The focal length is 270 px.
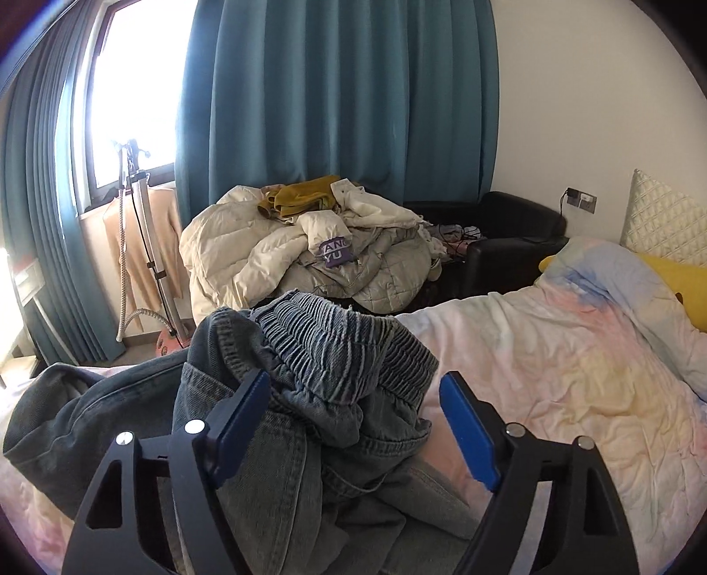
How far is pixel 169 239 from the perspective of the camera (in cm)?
100.2

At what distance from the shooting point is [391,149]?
1.18m

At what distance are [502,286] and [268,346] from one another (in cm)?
90.6

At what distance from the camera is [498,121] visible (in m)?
1.22

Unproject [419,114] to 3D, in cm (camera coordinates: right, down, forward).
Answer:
(33.6, -95.4, 110.8)

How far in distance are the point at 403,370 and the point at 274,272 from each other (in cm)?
62.1

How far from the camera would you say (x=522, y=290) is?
597 millimetres

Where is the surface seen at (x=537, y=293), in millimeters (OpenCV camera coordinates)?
(449, -22, 551)

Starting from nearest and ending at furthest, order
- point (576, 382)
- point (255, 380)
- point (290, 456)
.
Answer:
point (255, 380)
point (290, 456)
point (576, 382)

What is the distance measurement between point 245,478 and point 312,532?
55 mm

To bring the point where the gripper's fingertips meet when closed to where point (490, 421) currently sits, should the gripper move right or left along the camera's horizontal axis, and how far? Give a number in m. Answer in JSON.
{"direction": "right", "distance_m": 0.047}

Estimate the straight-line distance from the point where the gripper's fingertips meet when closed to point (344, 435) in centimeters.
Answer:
4.6

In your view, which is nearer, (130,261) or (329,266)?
(329,266)

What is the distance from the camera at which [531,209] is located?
3.705 feet

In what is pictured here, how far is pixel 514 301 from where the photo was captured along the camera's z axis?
0.51 metres

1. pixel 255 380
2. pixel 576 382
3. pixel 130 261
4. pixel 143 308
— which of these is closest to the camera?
pixel 255 380

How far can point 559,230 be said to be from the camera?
1001 millimetres

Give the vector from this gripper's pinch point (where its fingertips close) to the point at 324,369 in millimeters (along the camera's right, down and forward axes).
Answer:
(-14, 0, 7)

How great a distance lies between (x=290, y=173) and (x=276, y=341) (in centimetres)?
115.0

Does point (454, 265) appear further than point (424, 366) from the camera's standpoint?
Yes

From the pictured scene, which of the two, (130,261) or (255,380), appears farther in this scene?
(130,261)

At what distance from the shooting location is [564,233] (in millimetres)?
1022

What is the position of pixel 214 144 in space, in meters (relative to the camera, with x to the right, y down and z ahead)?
(-0.581, -0.662, 0.893)

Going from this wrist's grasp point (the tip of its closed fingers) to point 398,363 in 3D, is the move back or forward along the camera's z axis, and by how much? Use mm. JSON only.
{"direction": "forward", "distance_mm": 78}

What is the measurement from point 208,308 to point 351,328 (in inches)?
28.64

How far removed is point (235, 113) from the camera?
34.17 inches

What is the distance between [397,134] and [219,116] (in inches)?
32.51
